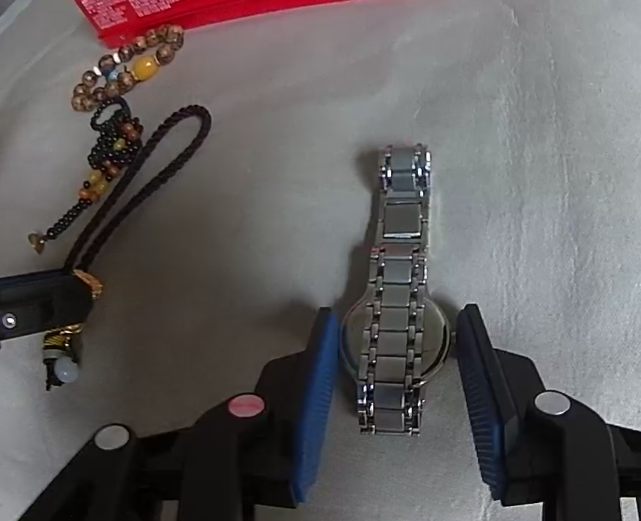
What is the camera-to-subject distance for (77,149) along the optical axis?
242 millimetres

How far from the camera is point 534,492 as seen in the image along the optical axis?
2.60 inches

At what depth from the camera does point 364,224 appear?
150 mm

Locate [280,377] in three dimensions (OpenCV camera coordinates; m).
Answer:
(-0.009, 0.025, 0.096)

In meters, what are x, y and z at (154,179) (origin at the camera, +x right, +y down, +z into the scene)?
(-0.075, -0.034, 0.194)

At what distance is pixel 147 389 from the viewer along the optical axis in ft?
0.503

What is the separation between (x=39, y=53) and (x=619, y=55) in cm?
48.8

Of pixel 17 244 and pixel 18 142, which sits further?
pixel 18 142

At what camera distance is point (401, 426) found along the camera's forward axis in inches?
4.47

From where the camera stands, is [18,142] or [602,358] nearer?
[602,358]

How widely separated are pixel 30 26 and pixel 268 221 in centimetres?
54.1

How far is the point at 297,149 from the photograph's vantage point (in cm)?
17.5

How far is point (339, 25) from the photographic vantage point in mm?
204

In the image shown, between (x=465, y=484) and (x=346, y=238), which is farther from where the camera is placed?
(x=346, y=238)

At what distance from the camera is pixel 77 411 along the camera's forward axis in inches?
6.33

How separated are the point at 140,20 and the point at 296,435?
0.942 feet

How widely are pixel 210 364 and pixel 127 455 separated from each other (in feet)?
0.252
